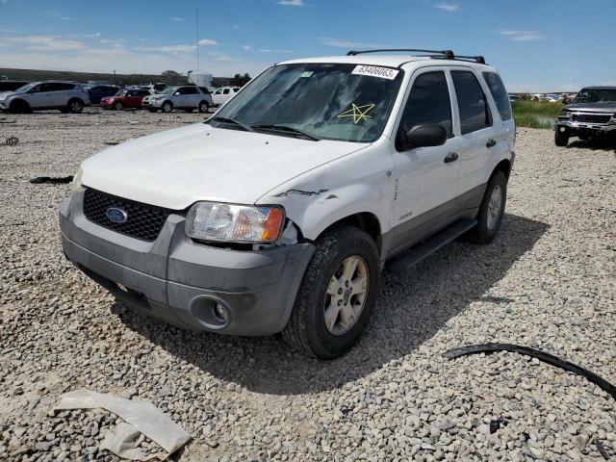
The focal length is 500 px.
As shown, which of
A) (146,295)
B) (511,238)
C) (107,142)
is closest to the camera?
(146,295)

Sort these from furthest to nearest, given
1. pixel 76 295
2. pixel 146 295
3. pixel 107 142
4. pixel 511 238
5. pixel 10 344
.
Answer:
pixel 107 142, pixel 511 238, pixel 76 295, pixel 10 344, pixel 146 295

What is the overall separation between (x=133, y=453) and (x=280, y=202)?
1.40 meters

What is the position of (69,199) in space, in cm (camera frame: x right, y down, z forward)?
(-154, -20, 323)

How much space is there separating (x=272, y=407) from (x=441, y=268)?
2.65m

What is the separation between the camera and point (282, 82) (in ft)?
13.6

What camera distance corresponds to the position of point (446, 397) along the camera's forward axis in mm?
2891

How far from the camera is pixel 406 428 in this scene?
2.63 meters

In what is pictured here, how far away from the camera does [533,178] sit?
9.95 meters

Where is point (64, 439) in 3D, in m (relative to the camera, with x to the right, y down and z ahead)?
(-1.19, 1.02, 2.44)

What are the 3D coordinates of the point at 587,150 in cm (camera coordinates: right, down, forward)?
(804, -231, 1438)

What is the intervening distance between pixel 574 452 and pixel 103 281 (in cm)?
277

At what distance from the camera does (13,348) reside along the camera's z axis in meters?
3.18

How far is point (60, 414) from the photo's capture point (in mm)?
2600

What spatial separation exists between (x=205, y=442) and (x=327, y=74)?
9.09 ft

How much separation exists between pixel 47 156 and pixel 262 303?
9861 mm

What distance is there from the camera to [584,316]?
3939mm

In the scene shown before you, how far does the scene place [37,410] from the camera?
263 cm

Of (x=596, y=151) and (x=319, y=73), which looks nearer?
(x=319, y=73)

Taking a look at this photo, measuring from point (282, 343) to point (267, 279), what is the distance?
0.98 meters

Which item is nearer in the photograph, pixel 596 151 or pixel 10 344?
pixel 10 344

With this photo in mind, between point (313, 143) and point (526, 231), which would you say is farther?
point (526, 231)

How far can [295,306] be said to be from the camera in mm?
2818
